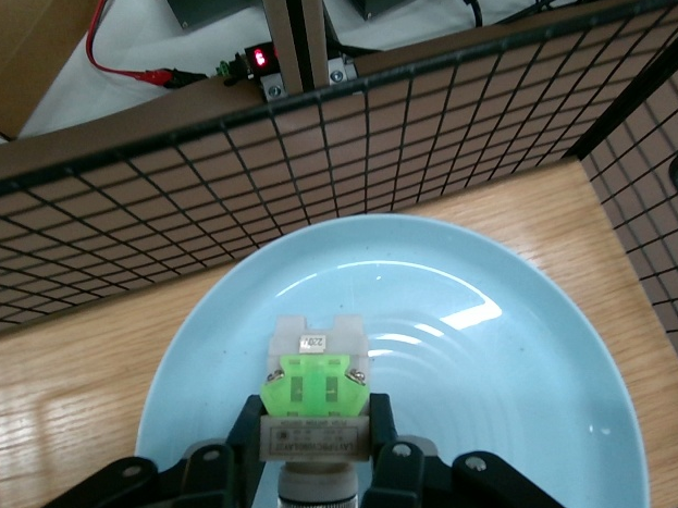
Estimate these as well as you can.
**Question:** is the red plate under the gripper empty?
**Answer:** The plate is light blue, not red.

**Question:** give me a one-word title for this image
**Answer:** Gripper

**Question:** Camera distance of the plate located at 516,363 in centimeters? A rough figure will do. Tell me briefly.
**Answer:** Maybe 18 cm.

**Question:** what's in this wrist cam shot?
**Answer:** A black gripper with a bright green and whitish part between its fingers is over a light blue plate on a wood-grain surface, with black wire mesh and some electronics behind it.

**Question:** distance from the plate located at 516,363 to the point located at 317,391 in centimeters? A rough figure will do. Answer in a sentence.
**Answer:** I get 9 cm.

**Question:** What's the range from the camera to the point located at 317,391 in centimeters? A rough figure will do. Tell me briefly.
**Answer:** Somewhere near 15 cm.

